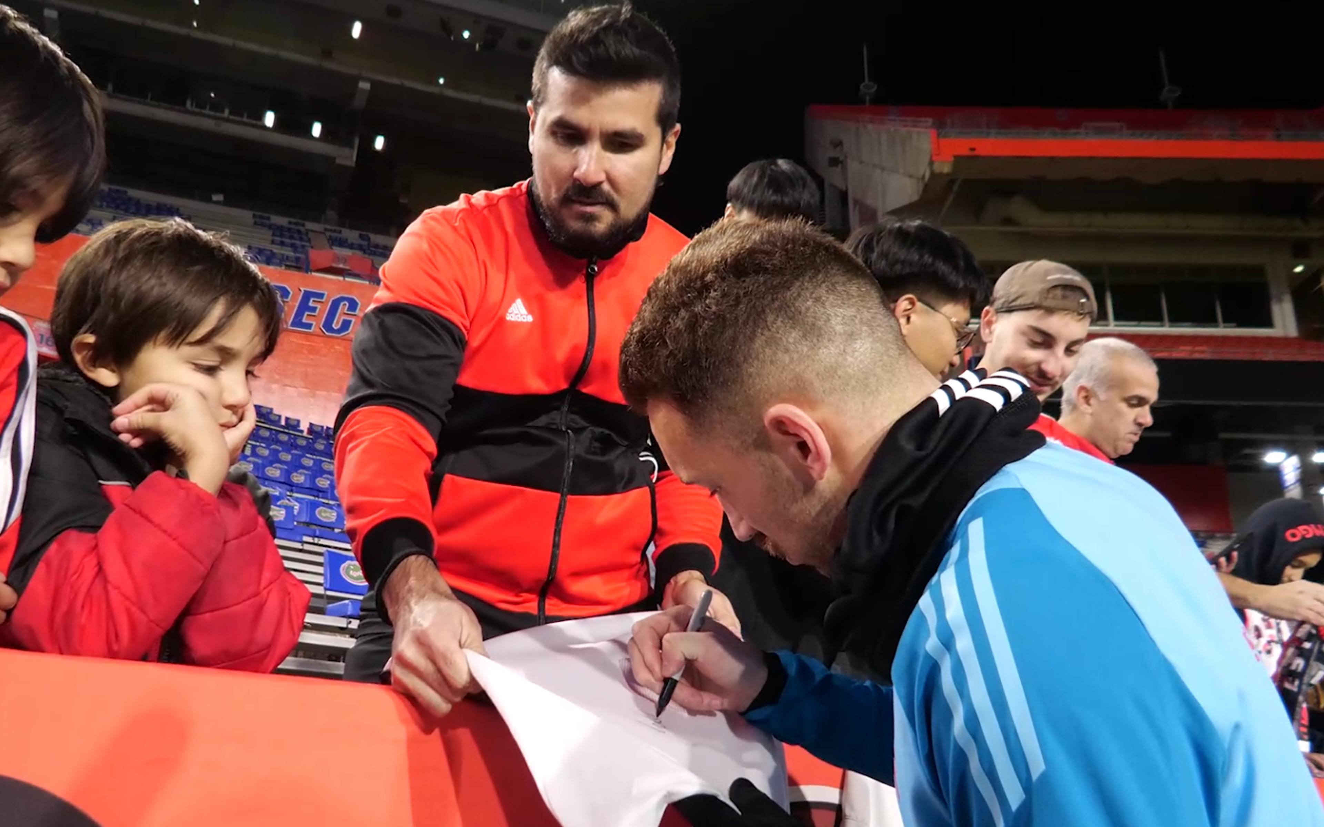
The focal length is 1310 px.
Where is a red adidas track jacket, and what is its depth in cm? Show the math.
Pixel: (514, 421)
Endpoints: (442, 206), (581, 615)
Size in the image = √((581 − 442)² + (615 − 206)²) = 432 px
True size ≈ 57.0 cm
Distance = focal length × true size ÷ size in the image = 1310 × 57.0 ÷ 432 = 172.8 cm
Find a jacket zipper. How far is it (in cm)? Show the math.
Pixel: (570, 443)
Endpoints: (540, 623), (596, 261)
Size in the image = √((596 − 540)² + (623 − 261)²) = 366 px
True size ≈ 51.8 cm
Distance = focal length × true size ÷ size in the image = 1310 × 51.8 ÷ 366 = 185.4 cm
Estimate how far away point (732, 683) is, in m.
1.36
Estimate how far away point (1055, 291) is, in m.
2.50
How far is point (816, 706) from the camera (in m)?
1.36
